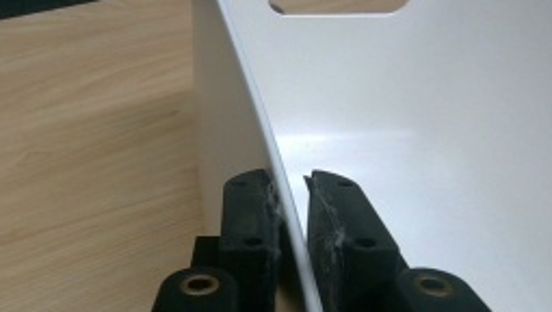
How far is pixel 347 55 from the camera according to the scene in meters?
0.30

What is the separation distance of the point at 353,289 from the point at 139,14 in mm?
425

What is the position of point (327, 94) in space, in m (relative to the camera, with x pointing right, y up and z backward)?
(0.033, 0.039, -0.309)

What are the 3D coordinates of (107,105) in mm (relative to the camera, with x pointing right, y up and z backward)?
(-123, 37, -339)

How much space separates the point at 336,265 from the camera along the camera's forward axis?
0.249 ft

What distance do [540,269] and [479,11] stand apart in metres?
0.15

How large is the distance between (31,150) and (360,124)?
0.713ft

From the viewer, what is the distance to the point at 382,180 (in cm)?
30.1

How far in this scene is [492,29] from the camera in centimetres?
28.3

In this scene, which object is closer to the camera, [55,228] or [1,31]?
[55,228]

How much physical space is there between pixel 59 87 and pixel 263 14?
6.95 inches

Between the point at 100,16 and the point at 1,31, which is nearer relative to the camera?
the point at 1,31

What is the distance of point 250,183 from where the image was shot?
0.323ft

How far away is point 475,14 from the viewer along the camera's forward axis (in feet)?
0.94

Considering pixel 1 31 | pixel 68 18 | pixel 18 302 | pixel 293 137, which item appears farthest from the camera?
pixel 68 18

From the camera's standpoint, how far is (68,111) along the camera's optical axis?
329mm

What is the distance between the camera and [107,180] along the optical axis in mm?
284

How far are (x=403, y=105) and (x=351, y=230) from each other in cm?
25.5

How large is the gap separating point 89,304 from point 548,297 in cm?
23.2

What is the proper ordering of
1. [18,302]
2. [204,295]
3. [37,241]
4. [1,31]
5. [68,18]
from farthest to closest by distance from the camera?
[68,18] → [1,31] → [37,241] → [18,302] → [204,295]

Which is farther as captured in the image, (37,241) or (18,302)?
(37,241)

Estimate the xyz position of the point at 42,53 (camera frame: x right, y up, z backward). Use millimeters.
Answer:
(-193, 84, -382)

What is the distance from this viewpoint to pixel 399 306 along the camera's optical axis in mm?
68
